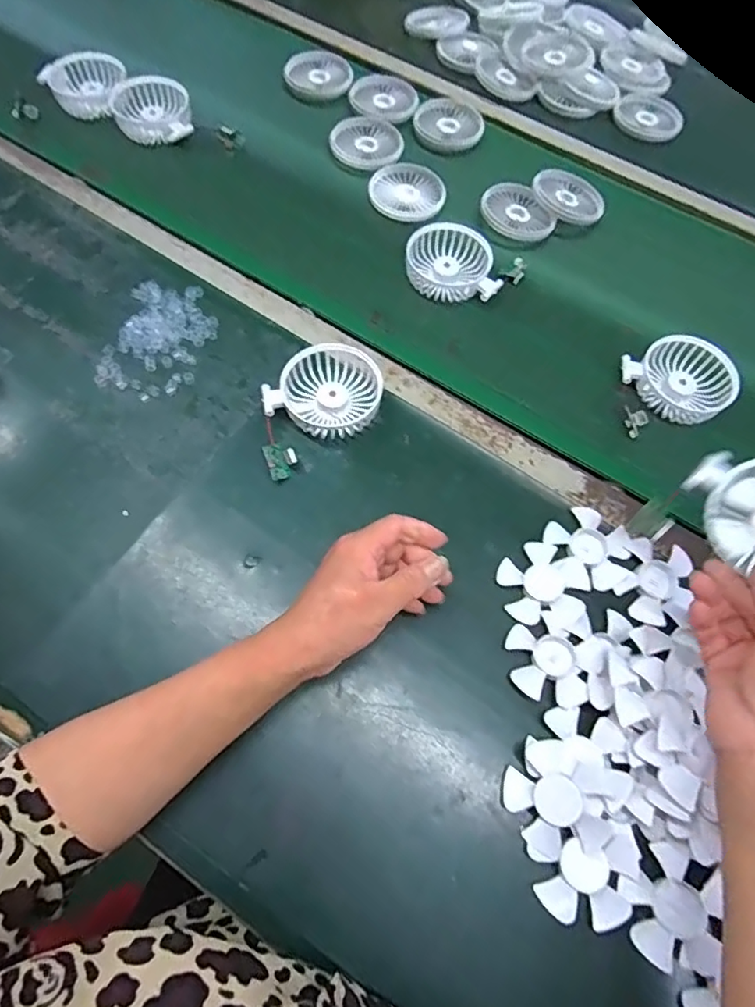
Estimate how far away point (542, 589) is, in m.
0.45
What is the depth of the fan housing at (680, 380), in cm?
54.0
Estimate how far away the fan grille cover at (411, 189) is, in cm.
64.3
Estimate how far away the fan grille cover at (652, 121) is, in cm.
72.1
